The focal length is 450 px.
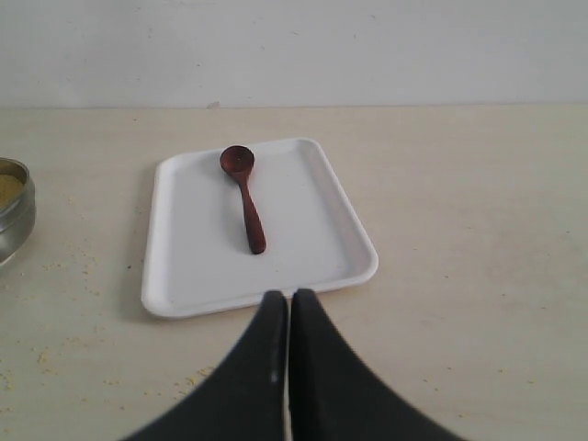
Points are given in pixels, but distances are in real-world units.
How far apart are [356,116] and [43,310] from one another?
444 millimetres

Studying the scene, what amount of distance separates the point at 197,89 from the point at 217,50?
70 millimetres

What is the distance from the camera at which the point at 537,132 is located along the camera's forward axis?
0.561 m

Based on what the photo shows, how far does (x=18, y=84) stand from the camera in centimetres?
70.0

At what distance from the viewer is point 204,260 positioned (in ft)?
1.314

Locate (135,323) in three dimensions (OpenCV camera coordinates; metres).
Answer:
(-0.120, 0.093, 0.347)

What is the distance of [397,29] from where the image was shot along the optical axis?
1.931 ft

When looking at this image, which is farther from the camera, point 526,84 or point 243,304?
point 526,84

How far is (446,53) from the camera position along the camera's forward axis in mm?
601

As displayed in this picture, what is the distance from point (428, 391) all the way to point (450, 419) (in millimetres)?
20

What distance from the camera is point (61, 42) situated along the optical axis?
0.650 meters

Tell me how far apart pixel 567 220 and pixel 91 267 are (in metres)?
0.432

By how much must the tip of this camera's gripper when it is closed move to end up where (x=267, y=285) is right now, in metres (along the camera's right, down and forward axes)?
(-0.020, 0.036, 0.251)

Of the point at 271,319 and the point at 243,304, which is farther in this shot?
the point at 243,304

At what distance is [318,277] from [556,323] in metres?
0.175

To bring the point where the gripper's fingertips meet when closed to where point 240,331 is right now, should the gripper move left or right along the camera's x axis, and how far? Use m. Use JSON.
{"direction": "left", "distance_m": 0.038}

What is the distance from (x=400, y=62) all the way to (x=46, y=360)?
20.77 inches

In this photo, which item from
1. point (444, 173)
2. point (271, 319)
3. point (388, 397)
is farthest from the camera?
point (444, 173)

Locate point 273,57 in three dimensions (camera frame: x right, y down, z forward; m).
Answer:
(-0.027, -0.201, 0.631)

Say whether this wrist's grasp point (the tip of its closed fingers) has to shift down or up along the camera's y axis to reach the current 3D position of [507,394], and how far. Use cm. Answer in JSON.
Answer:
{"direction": "down", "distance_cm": 8.7}

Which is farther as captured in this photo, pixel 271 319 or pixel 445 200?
pixel 445 200

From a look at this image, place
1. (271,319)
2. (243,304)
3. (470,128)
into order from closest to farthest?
(271,319), (243,304), (470,128)

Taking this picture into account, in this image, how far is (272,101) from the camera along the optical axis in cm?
67.3

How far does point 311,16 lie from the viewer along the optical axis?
23.26 inches

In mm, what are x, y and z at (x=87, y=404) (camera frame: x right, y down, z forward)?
(-132, 131, 295)

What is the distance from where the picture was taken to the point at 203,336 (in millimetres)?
333

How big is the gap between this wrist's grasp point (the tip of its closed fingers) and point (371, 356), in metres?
0.211
